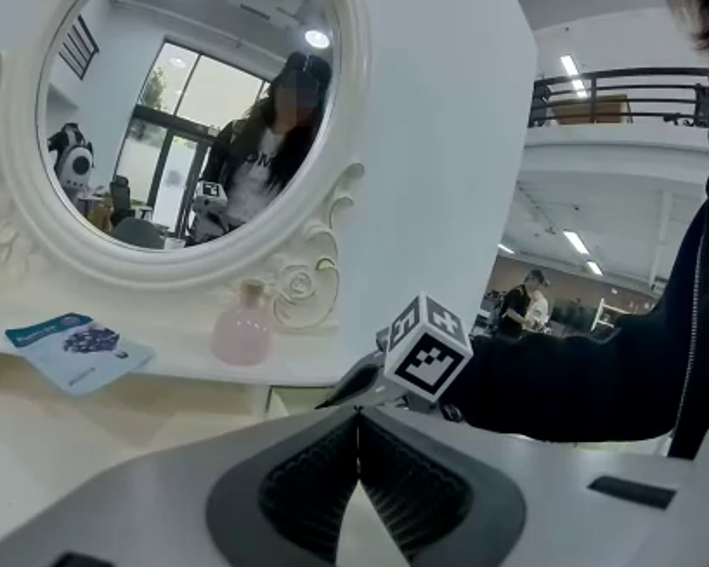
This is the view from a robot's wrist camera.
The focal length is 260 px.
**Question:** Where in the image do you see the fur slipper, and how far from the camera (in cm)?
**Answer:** not in the image

